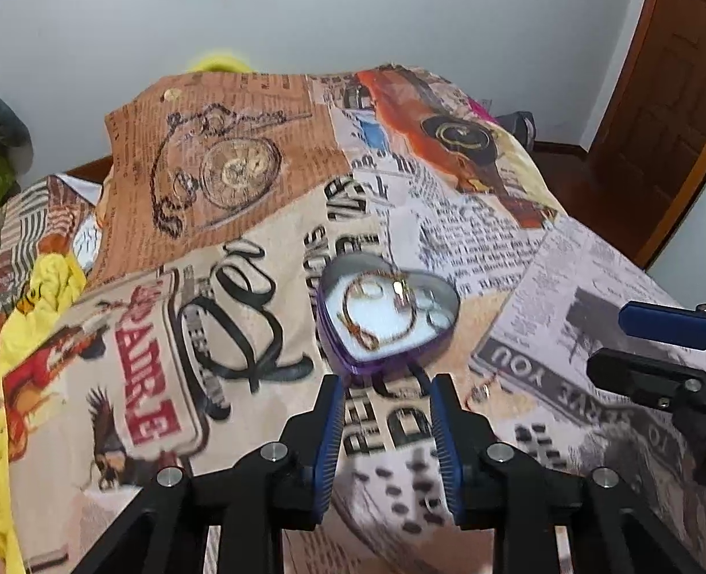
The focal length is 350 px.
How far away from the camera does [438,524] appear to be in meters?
0.153

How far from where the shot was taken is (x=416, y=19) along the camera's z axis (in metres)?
1.122

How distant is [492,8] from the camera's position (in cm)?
110.0

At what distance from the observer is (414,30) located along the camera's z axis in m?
1.159

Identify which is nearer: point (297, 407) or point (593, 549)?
point (593, 549)

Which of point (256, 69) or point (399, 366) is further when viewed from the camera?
point (256, 69)

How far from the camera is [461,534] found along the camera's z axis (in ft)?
0.480

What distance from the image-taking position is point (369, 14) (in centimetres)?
107.3

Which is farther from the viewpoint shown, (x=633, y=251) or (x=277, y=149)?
(x=633, y=251)

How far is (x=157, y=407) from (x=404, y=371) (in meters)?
0.176

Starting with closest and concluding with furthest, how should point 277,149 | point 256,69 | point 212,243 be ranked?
point 212,243 < point 277,149 < point 256,69

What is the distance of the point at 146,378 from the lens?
21.8 cm

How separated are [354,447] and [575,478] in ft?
0.478

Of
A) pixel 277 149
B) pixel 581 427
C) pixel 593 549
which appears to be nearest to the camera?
pixel 593 549

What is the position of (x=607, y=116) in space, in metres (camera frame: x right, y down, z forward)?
(1.497, -1.054, 1.529)

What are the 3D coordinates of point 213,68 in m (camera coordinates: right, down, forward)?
(-0.555, -0.829, 1.086)

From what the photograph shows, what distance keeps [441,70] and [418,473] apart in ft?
5.329

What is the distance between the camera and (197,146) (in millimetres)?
481

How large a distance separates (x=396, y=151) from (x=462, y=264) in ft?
1.088

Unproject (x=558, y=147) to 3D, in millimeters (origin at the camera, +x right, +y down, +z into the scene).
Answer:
(1271, -897, 1829)

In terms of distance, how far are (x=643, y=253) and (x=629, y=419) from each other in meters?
1.220

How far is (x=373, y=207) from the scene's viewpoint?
35.6 cm

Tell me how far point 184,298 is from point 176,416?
97mm
